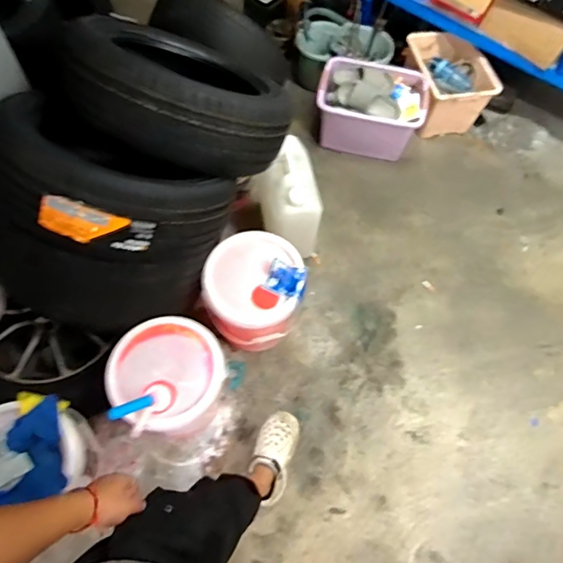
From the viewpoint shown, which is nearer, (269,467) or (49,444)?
(49,444)

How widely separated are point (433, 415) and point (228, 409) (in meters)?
0.702

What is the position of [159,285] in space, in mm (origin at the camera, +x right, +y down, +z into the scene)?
(-342, 10, 1269)

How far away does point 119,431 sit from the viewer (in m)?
1.380

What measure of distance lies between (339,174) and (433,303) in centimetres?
70.9

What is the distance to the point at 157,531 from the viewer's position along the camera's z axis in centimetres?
66.5

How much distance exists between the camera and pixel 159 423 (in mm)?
1121

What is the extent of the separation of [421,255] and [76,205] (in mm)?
1313

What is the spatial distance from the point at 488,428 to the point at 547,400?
0.252 metres

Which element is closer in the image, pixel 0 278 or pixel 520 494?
pixel 0 278

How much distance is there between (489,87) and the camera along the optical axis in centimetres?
190.5

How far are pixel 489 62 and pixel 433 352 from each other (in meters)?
1.276

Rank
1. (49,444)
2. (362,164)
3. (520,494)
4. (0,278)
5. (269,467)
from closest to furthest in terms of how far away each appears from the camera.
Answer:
(49,444) < (0,278) < (269,467) < (520,494) < (362,164)

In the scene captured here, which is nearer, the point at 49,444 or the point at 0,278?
the point at 49,444

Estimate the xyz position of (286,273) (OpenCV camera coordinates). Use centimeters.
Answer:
(1.5, -2.3, 134.8)

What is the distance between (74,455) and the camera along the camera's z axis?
3.489ft

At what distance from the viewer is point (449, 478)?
146.6cm

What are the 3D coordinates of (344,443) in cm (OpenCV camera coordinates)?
(20.5, 52.2, 145.9)

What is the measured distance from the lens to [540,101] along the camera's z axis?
7.049 feet

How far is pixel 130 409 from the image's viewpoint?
1021 mm

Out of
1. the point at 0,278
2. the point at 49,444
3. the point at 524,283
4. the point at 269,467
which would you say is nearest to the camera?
the point at 49,444

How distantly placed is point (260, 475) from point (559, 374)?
1.157 m

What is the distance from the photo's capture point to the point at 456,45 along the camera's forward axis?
2004 mm
